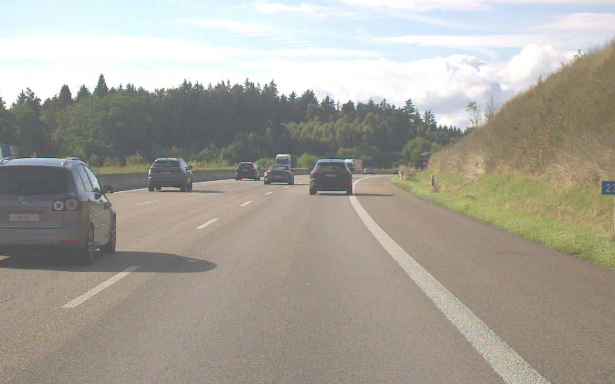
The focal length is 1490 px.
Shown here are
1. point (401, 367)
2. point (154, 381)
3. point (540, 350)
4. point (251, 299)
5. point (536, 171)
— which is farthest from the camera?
point (536, 171)

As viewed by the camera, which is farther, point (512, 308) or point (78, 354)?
point (512, 308)

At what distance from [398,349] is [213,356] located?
5.03ft

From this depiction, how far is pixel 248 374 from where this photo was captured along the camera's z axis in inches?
419

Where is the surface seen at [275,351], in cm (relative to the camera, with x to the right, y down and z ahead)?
(-25, 126, 1189)

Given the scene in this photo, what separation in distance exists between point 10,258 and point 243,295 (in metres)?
4.07

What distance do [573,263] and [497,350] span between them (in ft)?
33.7

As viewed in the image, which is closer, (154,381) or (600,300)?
(154,381)

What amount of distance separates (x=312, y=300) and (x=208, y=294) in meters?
1.43

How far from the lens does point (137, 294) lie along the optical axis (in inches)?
656

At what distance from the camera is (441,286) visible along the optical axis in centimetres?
1797

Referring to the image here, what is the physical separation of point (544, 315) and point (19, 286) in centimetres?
657

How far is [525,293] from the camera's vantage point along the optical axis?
17033 mm

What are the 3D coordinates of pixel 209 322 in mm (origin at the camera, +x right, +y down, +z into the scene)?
(-920, 1221, 14016)

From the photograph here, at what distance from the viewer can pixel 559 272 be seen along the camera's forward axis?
20.2 m

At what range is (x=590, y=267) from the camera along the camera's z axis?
21.1 m

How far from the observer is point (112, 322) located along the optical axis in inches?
548

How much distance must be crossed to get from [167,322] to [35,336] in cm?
158

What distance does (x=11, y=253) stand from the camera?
1930cm

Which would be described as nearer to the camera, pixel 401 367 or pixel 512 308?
pixel 401 367

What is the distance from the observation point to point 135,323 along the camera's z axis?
13.9 meters

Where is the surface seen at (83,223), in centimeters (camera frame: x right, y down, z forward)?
(-298, 41, 1980)

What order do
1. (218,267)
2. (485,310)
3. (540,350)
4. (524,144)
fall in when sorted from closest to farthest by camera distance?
(540,350)
(485,310)
(218,267)
(524,144)
